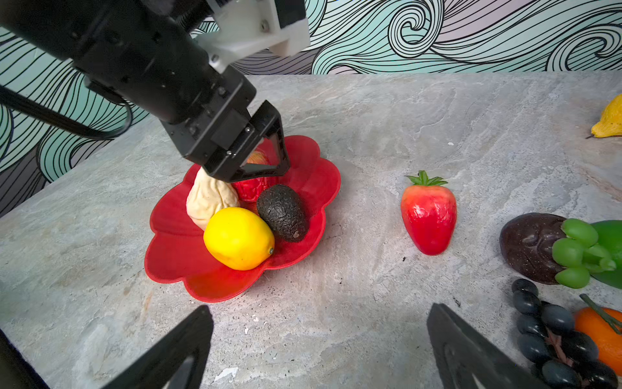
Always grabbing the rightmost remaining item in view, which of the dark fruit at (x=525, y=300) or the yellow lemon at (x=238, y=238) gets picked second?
the yellow lemon
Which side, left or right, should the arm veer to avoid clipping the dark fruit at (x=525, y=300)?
left
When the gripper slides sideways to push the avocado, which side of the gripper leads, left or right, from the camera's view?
left
